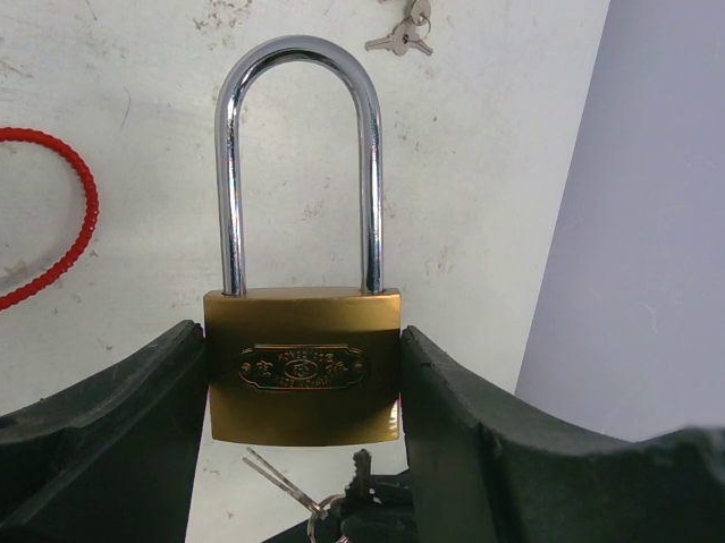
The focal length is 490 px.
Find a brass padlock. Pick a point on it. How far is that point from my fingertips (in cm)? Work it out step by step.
Where the fingertips would meet: pixel (301, 334), depth ≈ 14.9 cm
Brass padlock: pixel (302, 340), depth ≈ 13.6 cm
Forward = object depth - fingertip depth = 13.6 - 14.9 = -1.3 cm
Right of the fingertips ≈ 0.1 cm
Down from the fingertips ≈ 0.0 cm
Total distance = sqrt(forward^2 + right^2 + down^2) = sqrt((-1.3)^2 + 0.1^2 + 0.0^2) = 1.3 cm
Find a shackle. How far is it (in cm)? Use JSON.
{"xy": [292, 48], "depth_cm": 12.7}
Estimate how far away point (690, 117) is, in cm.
57.4
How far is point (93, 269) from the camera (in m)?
0.234
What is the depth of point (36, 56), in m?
0.197
